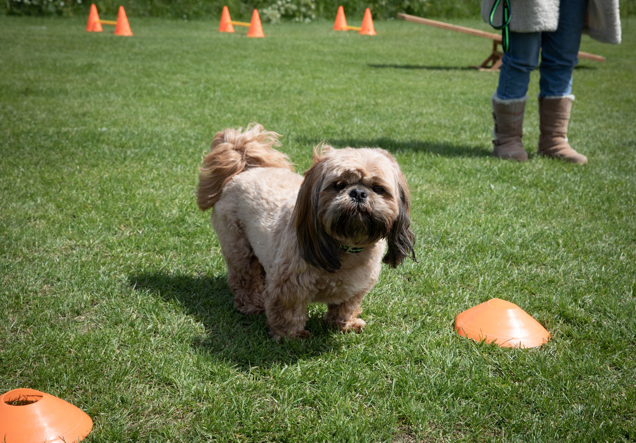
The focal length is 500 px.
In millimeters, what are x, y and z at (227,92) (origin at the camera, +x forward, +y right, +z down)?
(9633, -1764, -2511)

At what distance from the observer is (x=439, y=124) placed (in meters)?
8.07

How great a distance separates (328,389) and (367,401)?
0.69 ft

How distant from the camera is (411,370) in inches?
109

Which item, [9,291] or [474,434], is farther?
[9,291]

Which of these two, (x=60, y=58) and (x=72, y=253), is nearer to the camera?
(x=72, y=253)

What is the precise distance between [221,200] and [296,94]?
22.1 feet

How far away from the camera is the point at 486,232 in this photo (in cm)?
443

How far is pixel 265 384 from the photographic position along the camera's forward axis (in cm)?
268

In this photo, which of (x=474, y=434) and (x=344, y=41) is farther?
(x=344, y=41)

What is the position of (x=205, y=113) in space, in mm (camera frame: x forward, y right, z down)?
(8156, -1845, -1787)

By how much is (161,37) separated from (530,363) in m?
16.8

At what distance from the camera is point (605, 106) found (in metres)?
9.48

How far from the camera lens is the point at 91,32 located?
55.9ft

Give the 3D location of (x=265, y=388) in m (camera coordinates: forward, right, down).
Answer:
(2.65, -0.28, 0.89)

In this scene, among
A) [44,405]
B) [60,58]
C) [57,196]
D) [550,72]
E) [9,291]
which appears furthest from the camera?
[60,58]

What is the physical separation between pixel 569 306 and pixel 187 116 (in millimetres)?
6408

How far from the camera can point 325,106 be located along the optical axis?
8.95 meters

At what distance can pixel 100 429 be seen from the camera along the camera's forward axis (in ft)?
7.50

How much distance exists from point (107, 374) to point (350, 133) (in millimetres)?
5386

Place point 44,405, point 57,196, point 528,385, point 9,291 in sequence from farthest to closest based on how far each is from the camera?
point 57,196 → point 9,291 → point 528,385 → point 44,405

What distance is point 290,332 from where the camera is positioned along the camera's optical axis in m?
3.01

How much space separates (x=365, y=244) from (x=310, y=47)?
1412cm
